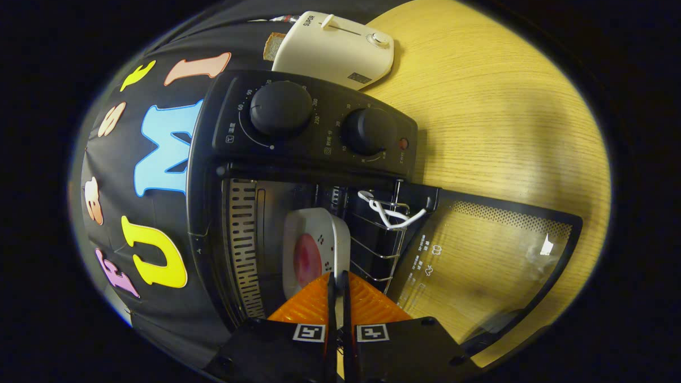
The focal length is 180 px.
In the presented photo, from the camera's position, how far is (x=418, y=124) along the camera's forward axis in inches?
6.40

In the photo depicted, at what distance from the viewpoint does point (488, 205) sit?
101 millimetres

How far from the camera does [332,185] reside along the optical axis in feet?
0.413

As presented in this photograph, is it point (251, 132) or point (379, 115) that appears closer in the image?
point (251, 132)

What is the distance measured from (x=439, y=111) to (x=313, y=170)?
5.38 inches

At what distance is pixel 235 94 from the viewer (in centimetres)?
8.1

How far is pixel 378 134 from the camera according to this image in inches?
4.48

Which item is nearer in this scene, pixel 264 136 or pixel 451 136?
pixel 264 136

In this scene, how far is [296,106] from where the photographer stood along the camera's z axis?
89 millimetres

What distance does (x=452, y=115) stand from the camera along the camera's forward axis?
129mm

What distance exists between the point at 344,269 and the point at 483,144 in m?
0.162

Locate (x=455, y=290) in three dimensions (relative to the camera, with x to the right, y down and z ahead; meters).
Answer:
(0.097, 0.094, 0.107)

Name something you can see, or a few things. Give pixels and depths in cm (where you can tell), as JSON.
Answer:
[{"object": "white plate", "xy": [315, 228]}, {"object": "bread slice", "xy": [271, 46]}, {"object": "black toaster oven", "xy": [315, 127], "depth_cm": 10.6}, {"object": "white cord", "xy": [388, 212]}, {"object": "wire rack", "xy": [381, 240]}, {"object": "cream pop-up toaster", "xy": [339, 48]}]

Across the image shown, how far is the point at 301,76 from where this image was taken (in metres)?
0.098

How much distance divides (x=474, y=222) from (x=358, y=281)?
103 mm

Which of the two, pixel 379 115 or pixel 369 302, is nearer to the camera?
pixel 369 302

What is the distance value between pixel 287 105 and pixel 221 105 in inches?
1.70

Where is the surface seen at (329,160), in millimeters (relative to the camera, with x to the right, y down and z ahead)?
(-7, -22, 114)
